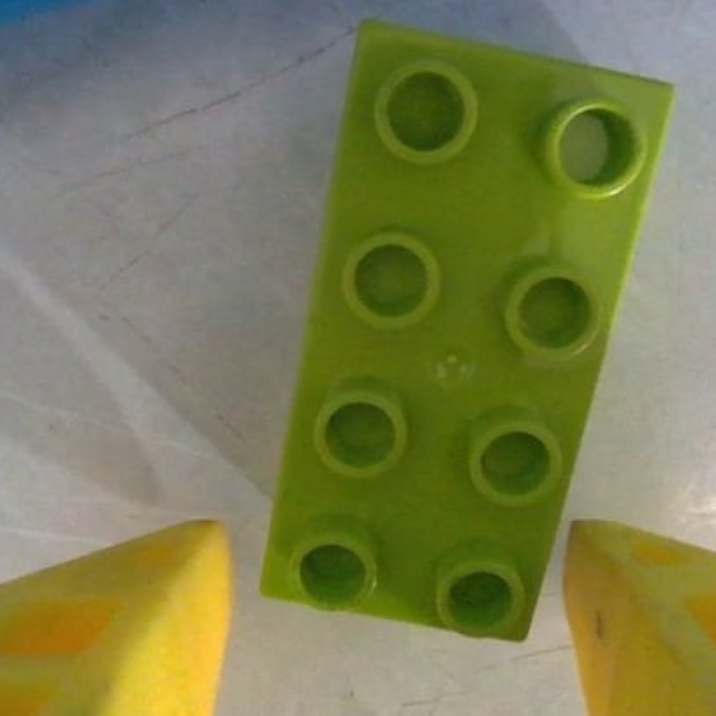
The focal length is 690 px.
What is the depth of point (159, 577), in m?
0.07
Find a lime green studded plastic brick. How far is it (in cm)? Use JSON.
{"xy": [493, 171], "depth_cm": 6.9}
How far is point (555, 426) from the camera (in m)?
0.07
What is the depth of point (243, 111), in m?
0.09
